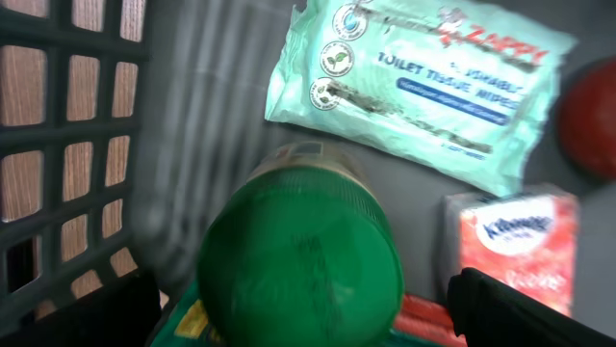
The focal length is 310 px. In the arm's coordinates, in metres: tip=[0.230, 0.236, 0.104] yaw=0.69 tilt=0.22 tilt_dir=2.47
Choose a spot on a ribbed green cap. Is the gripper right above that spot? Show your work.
Ribbed green cap: pixel (300, 271)
Where the gripper would land: (306, 284)
Error right in the image ≈ -0.002 m
Error up in the image ≈ 0.005 m
Image right, in the arm's axes = (cos(yaw), sin(yaw)) = (cos(0.69), sin(0.69)) = (0.771, 0.637)
Image up, in the arm's axes = (-sin(yaw), cos(yaw)) = (-0.637, 0.771)
Move = error right × image right + error up × image up = -0.002 × (0.771, 0.637) + 0.005 × (-0.637, 0.771) = (-0.005, 0.003) m
Goal = tip + move = (0.230, 0.236) + (-0.005, 0.003) = (0.225, 0.239) m
Length of the move = √((-0.005)² + 0.003²) = 0.006 m
Lined up (within 0.02 m)? 0.006 < 0.02, so yes
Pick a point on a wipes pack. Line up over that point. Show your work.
Wipes pack: pixel (418, 76)
Where the gripper would land: (306, 284)
Error right in the image ≈ 0.044 m
Error up in the image ≈ 0.064 m
Image right, in the arm's axes = (cos(yaw), sin(yaw)) = (cos(0.69), sin(0.69)) = (0.771, 0.637)
Image up, in the arm's axes = (-sin(yaw), cos(yaw)) = (-0.637, 0.771)
Move = error right × image right + error up × image up = 0.044 × (0.771, 0.637) + 0.064 × (-0.637, 0.771) = (-0.007, 0.077) m
Goal = tip + move = (0.230, 0.236) + (-0.007, 0.077) = (0.223, 0.313) m
Length of the move = √((-0.007)² + 0.077²) = 0.077 m
Lined up before the move (within 0.02 m)? 0.077 ≥ 0.02, so no
